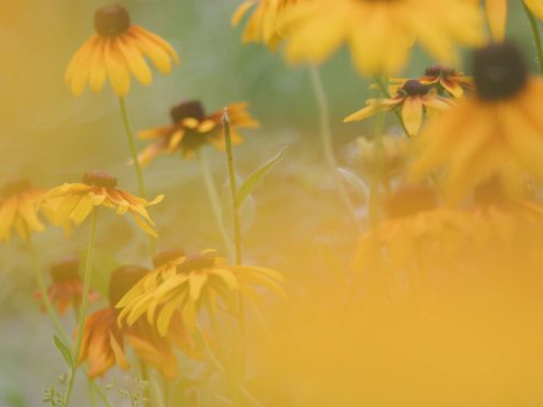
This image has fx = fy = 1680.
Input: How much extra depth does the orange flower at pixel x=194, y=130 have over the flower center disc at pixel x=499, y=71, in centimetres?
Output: 41.5
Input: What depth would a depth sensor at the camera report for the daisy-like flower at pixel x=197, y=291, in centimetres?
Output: 63.2
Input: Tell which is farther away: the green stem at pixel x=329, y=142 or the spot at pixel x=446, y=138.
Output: green stem at pixel x=329, y=142
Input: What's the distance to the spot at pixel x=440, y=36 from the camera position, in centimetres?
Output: 52.9
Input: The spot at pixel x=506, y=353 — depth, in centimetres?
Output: 59.0
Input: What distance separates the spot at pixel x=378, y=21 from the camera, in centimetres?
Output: 53.8
